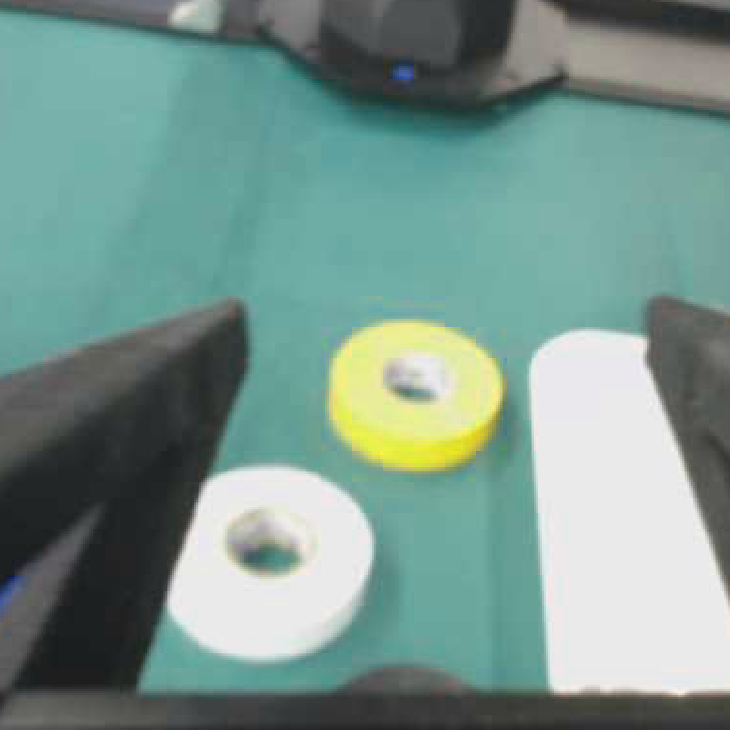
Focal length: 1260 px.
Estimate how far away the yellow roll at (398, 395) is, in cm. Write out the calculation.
Actual span ≈ 7.3 cm
Edge pixels: (330, 395), (502, 395)
Span in the image = 502 - 330 = 172 px
Depth = focal length × actual span / span in the image = 1260 × 7.3 / 172 = 53.5 cm
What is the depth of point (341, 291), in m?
0.604
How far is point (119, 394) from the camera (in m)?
0.114
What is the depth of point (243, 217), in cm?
63.7
